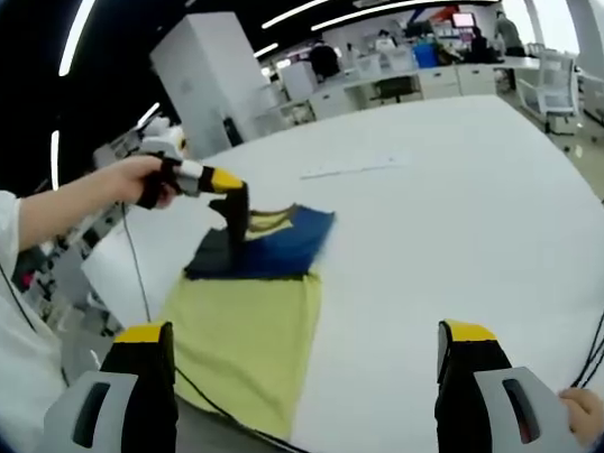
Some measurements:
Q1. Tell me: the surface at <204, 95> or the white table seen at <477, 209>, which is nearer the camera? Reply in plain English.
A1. The white table seen at <477, 209>, it seems.

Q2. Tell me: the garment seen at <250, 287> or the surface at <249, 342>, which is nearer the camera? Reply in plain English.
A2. The surface at <249, 342>, it seems.

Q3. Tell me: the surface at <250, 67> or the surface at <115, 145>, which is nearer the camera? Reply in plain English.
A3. The surface at <250, 67>, it seems.

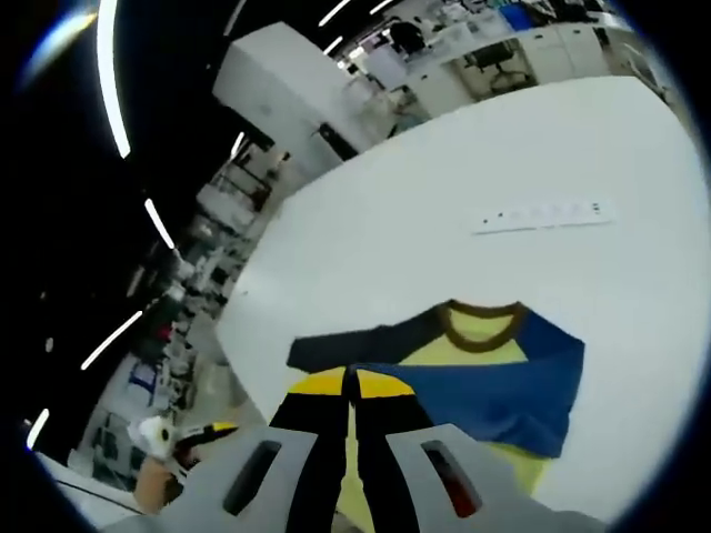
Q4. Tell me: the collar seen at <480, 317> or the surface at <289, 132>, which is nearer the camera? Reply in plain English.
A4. The collar seen at <480, 317>, it seems.

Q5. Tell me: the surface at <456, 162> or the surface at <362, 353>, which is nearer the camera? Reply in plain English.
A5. The surface at <362, 353>, it seems.

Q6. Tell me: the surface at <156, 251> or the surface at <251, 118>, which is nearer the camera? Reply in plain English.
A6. The surface at <251, 118>, it seems.

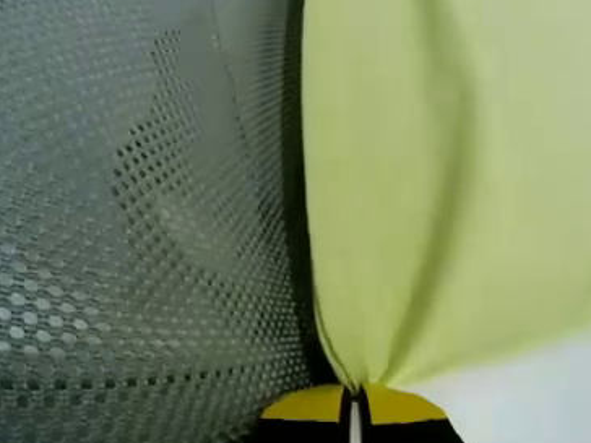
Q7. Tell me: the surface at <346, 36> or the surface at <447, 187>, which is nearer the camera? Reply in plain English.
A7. The surface at <447, 187>, it seems.

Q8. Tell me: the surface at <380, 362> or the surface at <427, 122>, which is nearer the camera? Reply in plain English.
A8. The surface at <380, 362>, it seems.

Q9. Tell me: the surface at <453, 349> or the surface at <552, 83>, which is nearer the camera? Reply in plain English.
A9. The surface at <453, 349>, it seems.

